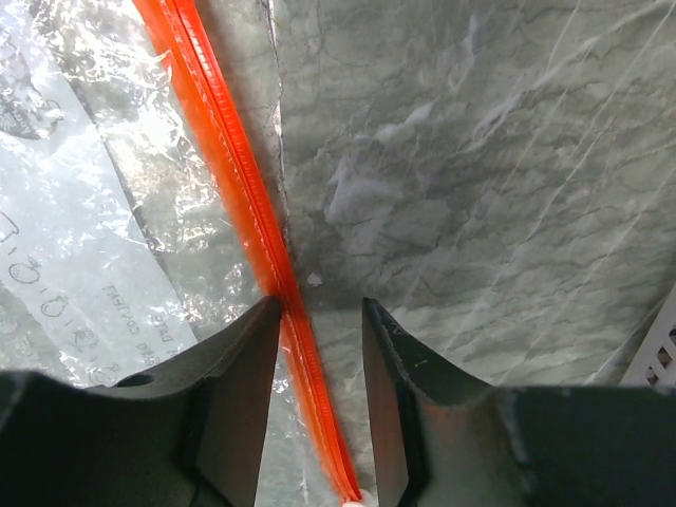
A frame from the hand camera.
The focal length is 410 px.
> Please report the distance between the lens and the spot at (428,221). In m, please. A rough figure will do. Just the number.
0.14
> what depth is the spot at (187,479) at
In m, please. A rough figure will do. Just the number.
0.07
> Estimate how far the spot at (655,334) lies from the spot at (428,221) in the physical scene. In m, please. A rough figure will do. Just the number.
0.10
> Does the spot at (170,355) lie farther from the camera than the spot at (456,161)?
yep
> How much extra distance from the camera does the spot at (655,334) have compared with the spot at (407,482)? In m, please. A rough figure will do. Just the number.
0.10
